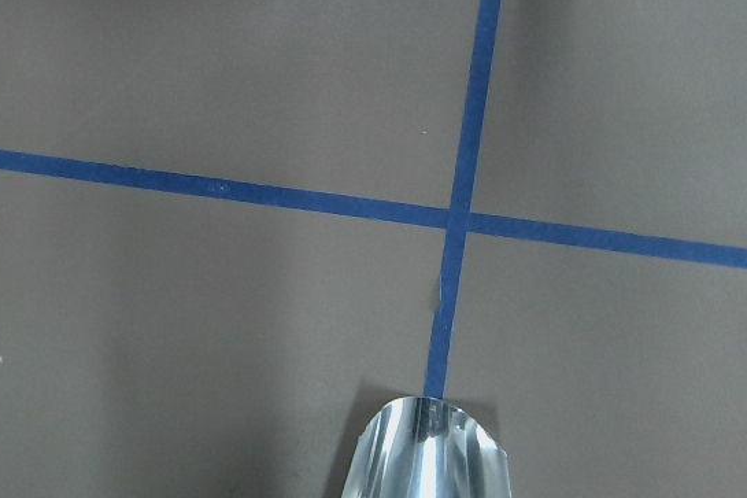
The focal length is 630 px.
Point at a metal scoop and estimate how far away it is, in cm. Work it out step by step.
Location: (425, 464)
Opposite edges: (354, 458), (506, 458)
Span in the image = 506 - 354 = 152 px
True span ≈ 7.3 cm
Distance = focal length × true span / span in the image = 630 × 7.3 / 152 = 30.3 cm
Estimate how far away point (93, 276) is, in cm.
32.4
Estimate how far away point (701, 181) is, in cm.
31.2
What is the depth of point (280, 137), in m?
0.319
